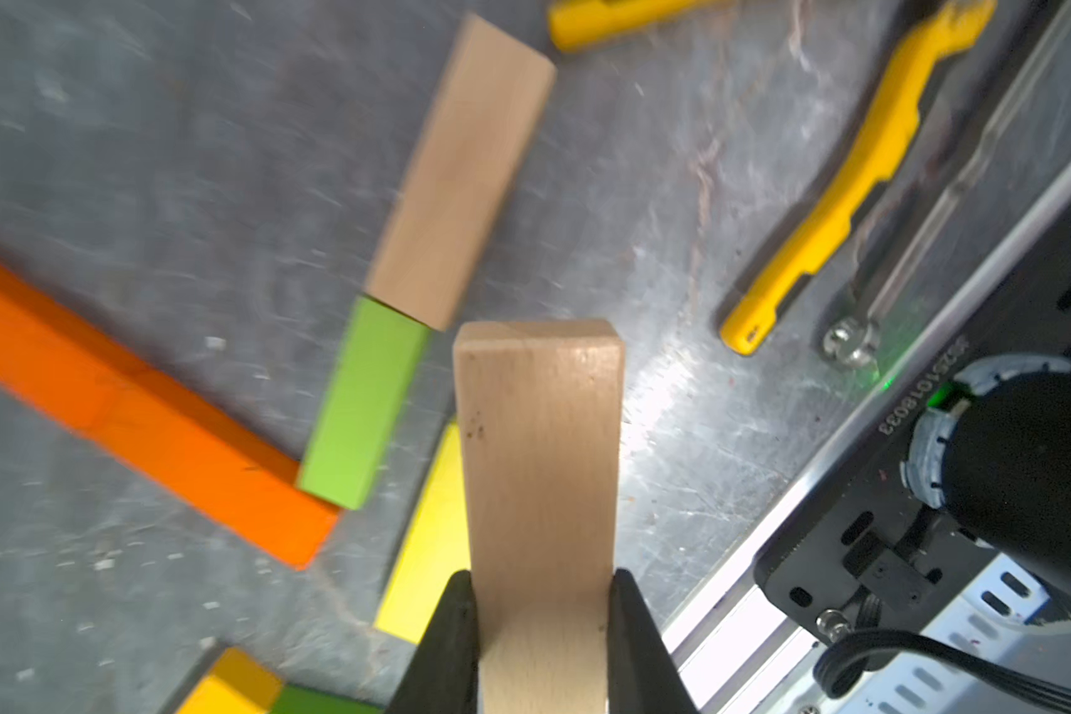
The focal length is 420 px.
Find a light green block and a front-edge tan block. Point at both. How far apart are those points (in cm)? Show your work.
Light green block: at (387, 338), depth ≈ 15.4 cm
Front-edge tan block: at (537, 374), depth ≈ 7.3 cm
Gap across the image ≈ 5.8 cm
Depth gap = 15.4 - 7.3 = 8.1 cm
Distance = √(gap across the image² + depth gap²) = √(5.8² + 8.1²) = 10.0 cm
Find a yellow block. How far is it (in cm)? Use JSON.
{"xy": [232, 698], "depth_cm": 18.2}
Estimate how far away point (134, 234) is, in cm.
16.0
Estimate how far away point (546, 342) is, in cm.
7.2
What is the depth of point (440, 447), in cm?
17.6
